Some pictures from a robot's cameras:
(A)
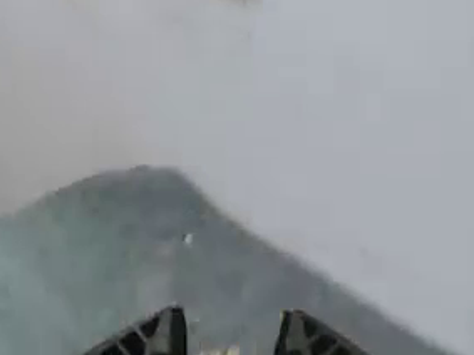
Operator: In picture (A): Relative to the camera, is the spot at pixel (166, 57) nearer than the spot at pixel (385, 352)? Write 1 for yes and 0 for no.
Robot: 0
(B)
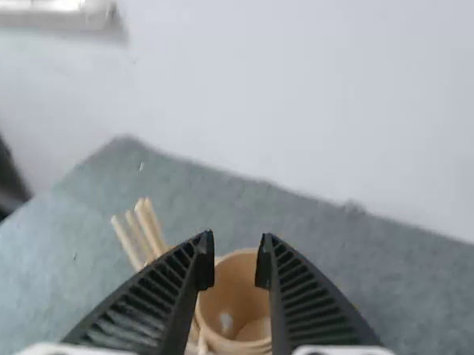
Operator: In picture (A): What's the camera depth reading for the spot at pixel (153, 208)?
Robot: about 663 millimeters
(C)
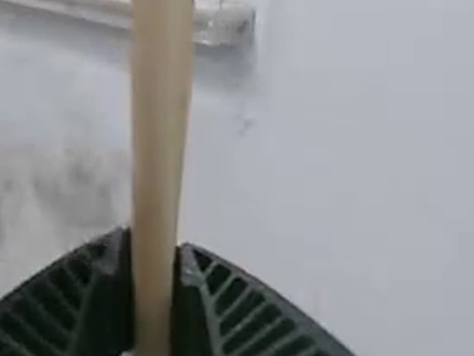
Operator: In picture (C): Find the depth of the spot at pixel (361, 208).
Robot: about 529 millimeters
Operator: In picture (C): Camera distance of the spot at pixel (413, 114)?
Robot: about 489 millimeters
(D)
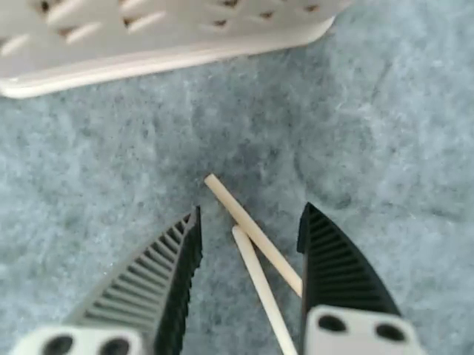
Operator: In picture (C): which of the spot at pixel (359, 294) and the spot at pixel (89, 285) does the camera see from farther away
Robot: the spot at pixel (359, 294)
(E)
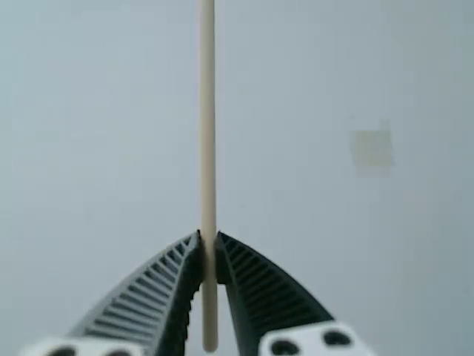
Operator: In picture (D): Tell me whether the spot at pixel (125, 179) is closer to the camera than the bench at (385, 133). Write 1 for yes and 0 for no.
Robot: 1
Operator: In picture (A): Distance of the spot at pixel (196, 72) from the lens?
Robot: about 631 millimeters
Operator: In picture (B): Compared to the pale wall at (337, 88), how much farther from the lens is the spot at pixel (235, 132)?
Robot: about 139 millimeters
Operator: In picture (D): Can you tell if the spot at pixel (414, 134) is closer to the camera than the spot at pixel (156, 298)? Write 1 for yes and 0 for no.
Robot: 0
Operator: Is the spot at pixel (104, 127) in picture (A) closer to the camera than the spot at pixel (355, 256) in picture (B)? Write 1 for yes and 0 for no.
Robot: 0
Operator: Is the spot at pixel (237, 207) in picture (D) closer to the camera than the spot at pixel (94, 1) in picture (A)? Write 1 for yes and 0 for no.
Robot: 1
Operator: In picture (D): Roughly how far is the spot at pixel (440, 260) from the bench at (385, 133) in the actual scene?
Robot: about 68 millimeters
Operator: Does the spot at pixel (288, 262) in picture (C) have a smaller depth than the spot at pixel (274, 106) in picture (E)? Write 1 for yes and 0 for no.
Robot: 0
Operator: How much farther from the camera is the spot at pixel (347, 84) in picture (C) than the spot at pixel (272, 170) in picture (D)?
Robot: 375 millimeters
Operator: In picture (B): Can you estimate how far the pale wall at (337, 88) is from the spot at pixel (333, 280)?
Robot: about 234 millimeters
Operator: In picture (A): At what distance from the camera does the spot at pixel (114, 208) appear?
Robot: about 661 millimeters
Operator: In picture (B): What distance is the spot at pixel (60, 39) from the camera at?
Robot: about 668 millimeters
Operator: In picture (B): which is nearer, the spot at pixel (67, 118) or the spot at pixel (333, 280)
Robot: the spot at pixel (333, 280)
